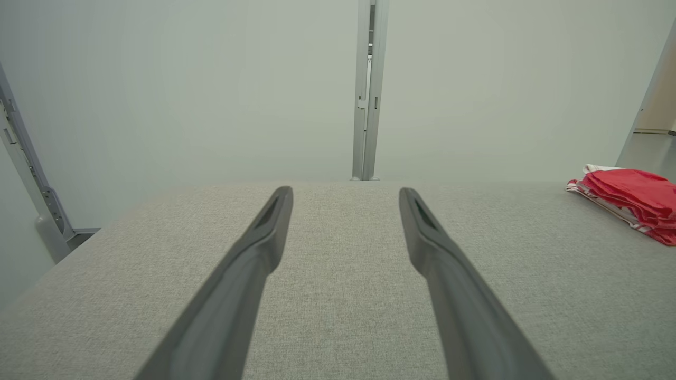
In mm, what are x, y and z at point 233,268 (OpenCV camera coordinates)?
(-27, 23, 67)

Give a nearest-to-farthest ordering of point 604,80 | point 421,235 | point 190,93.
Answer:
point 421,235, point 190,93, point 604,80

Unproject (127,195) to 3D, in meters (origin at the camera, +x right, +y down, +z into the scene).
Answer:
(-0.711, 0.050, 0.851)

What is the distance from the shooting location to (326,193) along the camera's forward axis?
0.475m

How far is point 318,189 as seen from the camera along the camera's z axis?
0.495 metres

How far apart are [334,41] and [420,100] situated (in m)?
0.308

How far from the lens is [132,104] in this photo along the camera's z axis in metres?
0.734

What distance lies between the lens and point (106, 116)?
74.1 centimetres

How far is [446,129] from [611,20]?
584 millimetres

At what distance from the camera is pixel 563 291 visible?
0.272m

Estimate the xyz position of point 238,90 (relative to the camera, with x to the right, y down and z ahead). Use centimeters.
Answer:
(-28.4, -26.2, 74.1)

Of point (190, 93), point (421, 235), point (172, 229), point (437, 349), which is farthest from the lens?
point (190, 93)

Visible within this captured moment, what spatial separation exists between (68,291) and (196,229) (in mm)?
149

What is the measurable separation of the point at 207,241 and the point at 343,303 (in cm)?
20.3

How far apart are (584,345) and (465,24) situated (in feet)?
2.551

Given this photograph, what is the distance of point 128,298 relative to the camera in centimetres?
26.2

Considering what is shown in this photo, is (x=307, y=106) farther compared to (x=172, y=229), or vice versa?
(x=307, y=106)

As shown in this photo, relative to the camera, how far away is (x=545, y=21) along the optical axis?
715mm

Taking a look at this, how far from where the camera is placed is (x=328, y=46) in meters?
0.712

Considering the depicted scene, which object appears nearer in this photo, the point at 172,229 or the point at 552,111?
the point at 172,229

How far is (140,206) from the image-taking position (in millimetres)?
460

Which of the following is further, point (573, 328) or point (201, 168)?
point (201, 168)

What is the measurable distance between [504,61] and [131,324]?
1.000 m
